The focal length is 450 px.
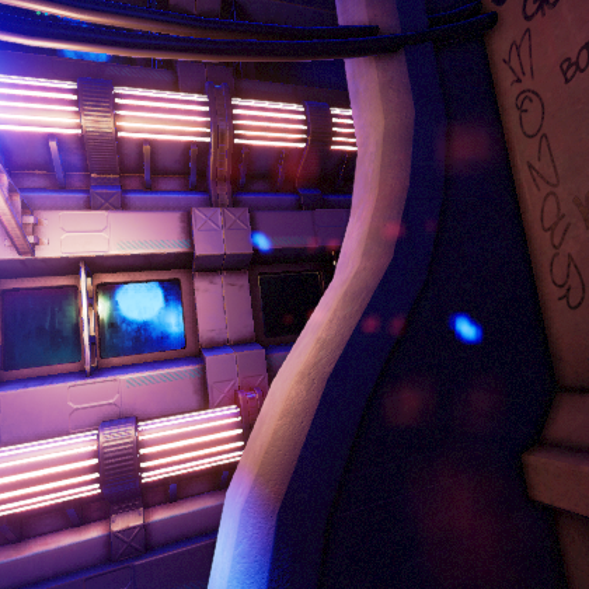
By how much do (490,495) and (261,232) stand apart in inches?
195

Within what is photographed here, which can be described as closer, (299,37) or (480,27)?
(299,37)

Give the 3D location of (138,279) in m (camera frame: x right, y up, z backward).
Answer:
(-2.35, 0.24, -7.25)

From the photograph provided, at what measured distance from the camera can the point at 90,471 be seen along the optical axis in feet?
18.7

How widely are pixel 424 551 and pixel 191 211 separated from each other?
5.38m

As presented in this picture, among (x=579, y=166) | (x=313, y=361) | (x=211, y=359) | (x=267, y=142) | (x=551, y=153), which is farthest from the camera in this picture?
(x=267, y=142)

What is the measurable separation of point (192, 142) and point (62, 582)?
6026 mm

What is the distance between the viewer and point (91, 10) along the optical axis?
12.8 ft

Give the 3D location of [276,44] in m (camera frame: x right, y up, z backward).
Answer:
(-0.14, 2.32, -4.12)

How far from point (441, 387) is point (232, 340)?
3.89 meters

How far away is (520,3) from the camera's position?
4.76 meters

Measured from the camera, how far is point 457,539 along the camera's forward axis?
4.13 m

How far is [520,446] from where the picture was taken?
14.8ft

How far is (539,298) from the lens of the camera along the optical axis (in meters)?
4.90

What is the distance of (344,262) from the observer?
4.76 meters

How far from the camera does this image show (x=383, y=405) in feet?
13.6

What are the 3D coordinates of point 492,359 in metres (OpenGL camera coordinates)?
(2.13, -0.69, -4.58)

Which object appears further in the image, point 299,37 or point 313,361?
point 299,37

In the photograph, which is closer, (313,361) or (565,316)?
(313,361)

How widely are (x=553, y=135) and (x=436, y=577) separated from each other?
4572 mm

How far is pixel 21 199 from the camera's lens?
19.6 ft

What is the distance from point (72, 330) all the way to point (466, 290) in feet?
18.5

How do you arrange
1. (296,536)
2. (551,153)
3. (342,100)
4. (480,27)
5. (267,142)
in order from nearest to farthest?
(296,536), (551,153), (480,27), (267,142), (342,100)
